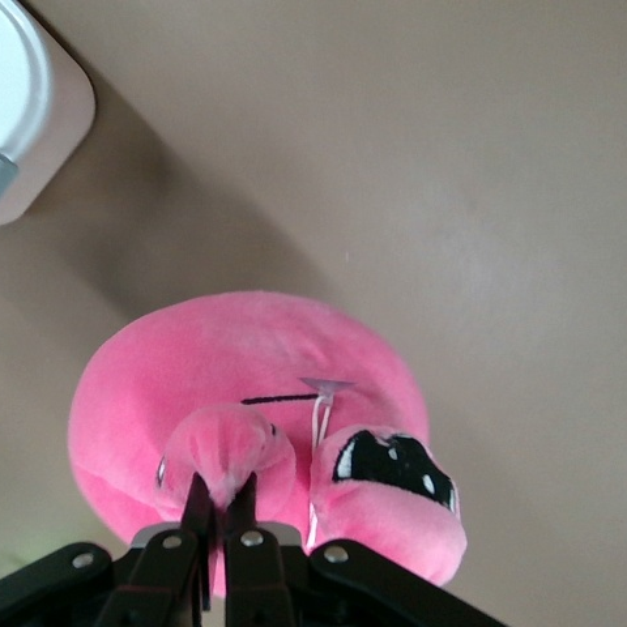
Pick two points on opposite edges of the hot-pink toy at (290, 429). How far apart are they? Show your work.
Real size ≈ 13.7 cm
Endpoints: (74, 399), (427, 448)
Apparent size = √((427 - 74)² + (448 - 399)²) = 356 px
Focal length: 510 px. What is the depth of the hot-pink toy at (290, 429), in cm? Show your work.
Depth = focal length · real size / apparent size = 510 · 13.7 / 356 = 19.6 cm
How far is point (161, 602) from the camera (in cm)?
8.9
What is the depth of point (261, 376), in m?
0.190
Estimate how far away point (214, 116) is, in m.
0.494
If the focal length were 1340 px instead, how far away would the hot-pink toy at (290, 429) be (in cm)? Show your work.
Depth = focal length · real size / apparent size = 1340 · 13.7 / 356 = 51.6 cm
